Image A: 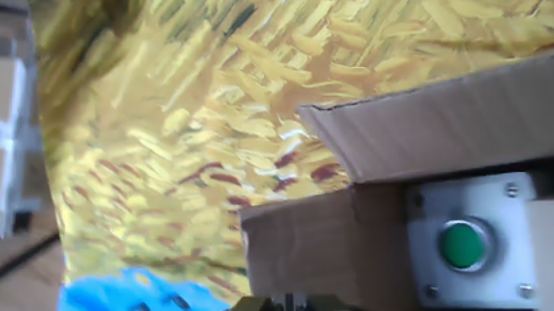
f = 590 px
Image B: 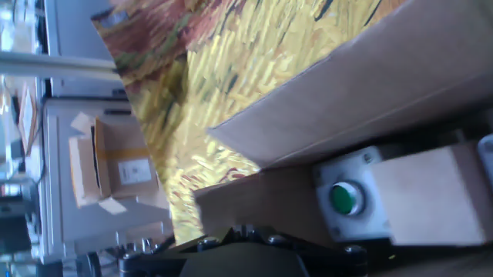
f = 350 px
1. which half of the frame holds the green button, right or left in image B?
Right
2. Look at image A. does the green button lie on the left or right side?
Right
